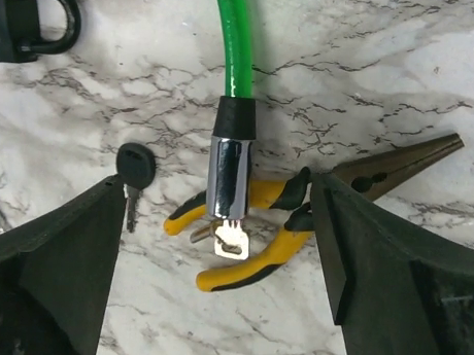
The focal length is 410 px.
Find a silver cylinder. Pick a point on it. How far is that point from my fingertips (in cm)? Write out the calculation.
Where the fingertips would meet: pixel (221, 184), depth ≈ 14.9 cm
Silver cylinder: pixel (230, 162), depth ≈ 18.7 cm
Forward = object depth - fingertip depth = 18.7 - 14.9 = 3.8 cm
Right of the fingertips ≈ 0.3 cm
Down from the fingertips ≈ -0.5 cm
Total distance = √(forward² + right² + down²) = √(3.8² + 0.3² + (-0.5)²) = 3.8 cm
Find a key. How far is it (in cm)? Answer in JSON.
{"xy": [136, 162], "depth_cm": 24.4}
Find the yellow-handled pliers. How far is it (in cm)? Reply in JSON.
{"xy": [372, 175], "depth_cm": 18.1}
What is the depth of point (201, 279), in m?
0.237
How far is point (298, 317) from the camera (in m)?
0.230
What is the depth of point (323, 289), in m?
0.219
